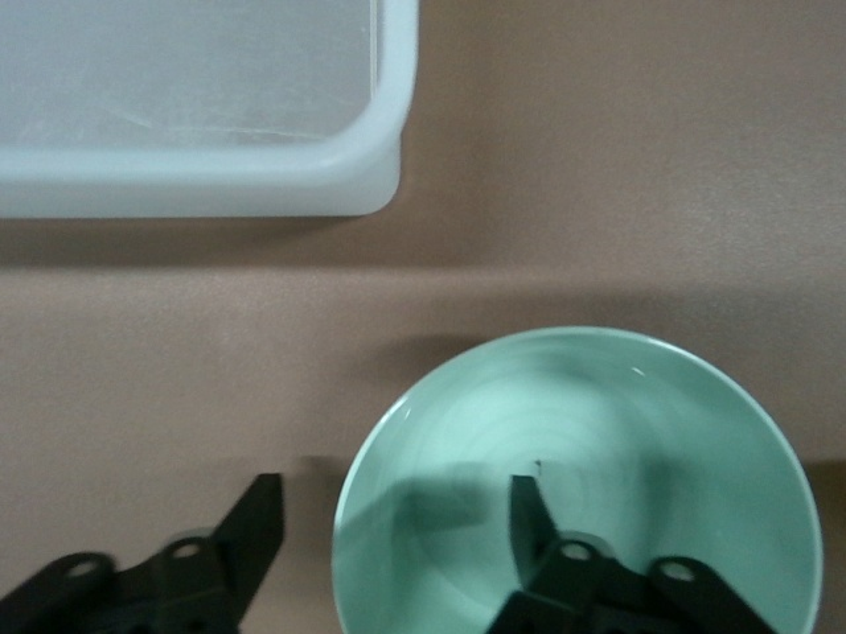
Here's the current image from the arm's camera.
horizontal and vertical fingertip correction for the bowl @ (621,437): 2.9 in to the right and 1.0 in up
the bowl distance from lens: 6.6 in
